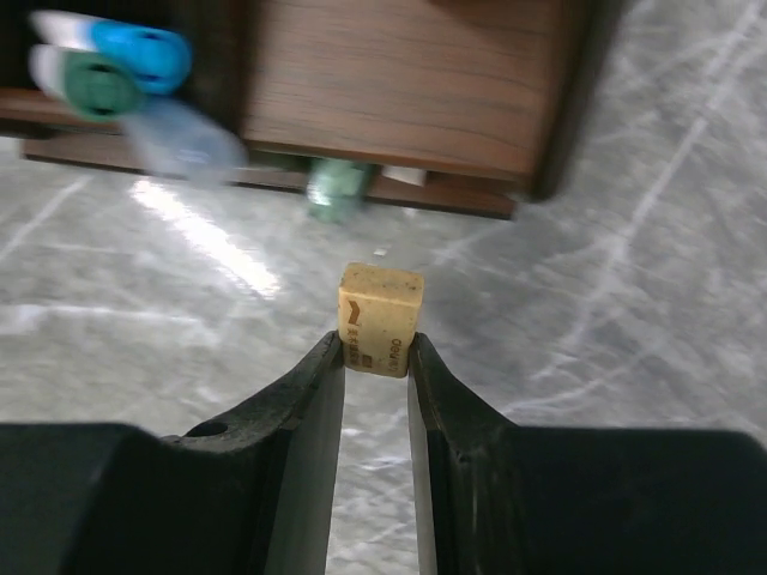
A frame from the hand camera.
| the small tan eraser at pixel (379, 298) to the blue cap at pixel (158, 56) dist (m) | 0.072 |
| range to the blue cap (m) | 0.092 |
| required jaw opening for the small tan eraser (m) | 0.021 |
